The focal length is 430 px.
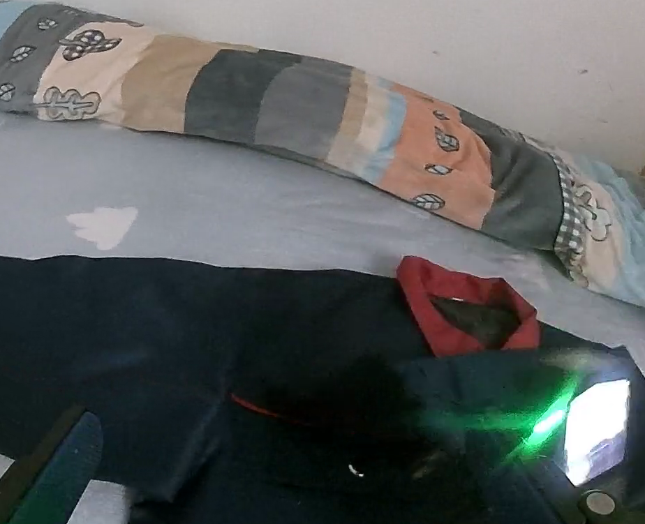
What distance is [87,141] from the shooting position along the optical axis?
56.7cm

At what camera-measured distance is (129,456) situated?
0.231 m

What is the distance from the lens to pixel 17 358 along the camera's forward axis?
269 mm

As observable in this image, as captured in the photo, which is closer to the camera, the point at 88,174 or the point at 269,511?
the point at 269,511

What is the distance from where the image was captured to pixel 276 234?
507 mm

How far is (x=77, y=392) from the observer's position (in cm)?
26.7

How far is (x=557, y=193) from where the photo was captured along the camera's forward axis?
24.03 inches

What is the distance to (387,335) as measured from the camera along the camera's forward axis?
0.400 m

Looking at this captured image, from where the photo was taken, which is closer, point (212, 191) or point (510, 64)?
point (212, 191)

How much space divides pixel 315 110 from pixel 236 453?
49.5 centimetres

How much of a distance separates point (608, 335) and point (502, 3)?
2.861 feet

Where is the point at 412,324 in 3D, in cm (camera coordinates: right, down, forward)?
(9.0, 6.2, 42.3)

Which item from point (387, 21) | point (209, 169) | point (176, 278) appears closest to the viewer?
point (176, 278)

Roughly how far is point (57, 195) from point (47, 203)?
20 mm

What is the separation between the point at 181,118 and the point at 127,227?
250 mm

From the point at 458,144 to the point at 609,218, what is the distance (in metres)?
0.316

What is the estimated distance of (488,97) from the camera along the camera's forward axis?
1086mm

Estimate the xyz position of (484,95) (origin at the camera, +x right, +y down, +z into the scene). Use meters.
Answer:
(0.458, -0.465, 1.084)

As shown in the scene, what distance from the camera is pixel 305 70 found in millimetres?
666

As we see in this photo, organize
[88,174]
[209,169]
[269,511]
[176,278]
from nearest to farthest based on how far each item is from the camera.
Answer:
[269,511]
[176,278]
[88,174]
[209,169]

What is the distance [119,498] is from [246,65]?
2.014ft

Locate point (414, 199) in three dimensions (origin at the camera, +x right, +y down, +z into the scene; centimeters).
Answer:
(14.3, -9.7, 65.7)

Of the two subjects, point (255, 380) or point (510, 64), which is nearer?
point (255, 380)
